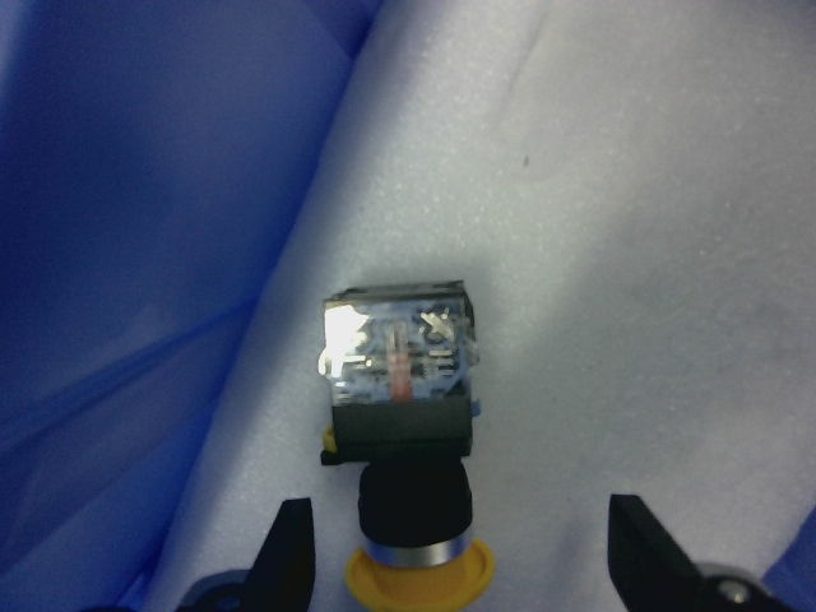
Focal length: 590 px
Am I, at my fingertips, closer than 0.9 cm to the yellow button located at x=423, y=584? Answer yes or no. no
